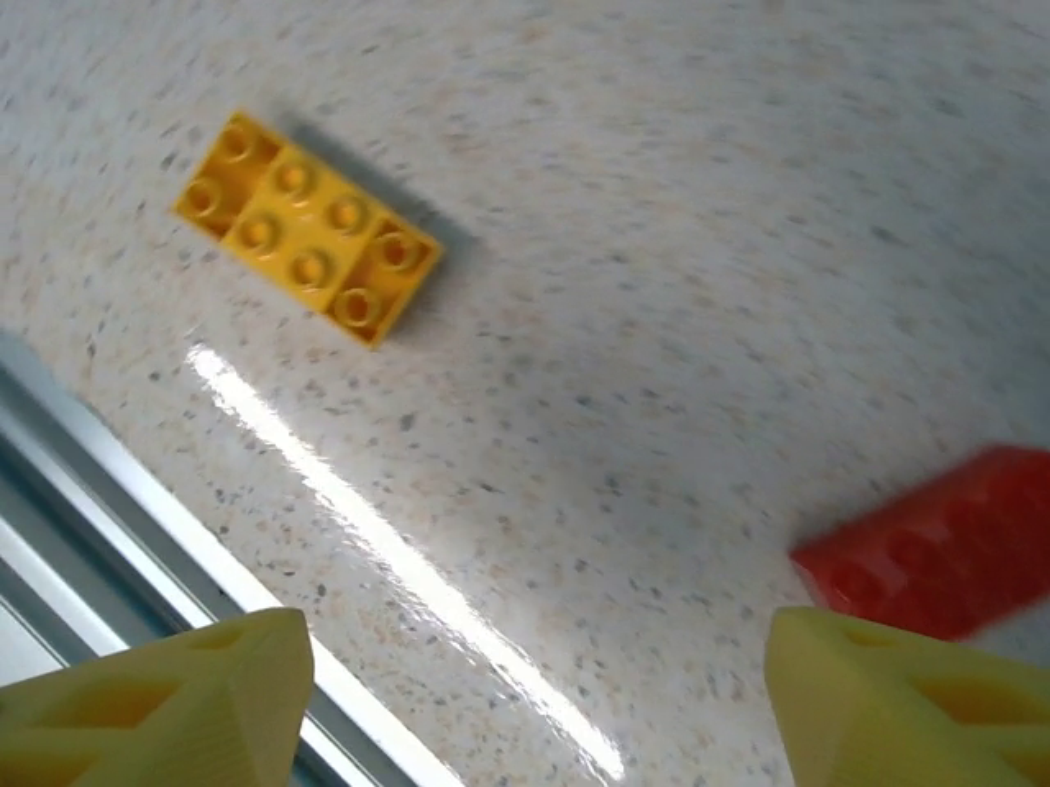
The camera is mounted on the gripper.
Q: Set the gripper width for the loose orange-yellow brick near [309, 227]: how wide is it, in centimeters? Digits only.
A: 3.1
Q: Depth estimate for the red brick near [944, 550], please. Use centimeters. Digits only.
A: 15.4
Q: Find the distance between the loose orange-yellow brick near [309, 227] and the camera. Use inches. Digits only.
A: 6.2
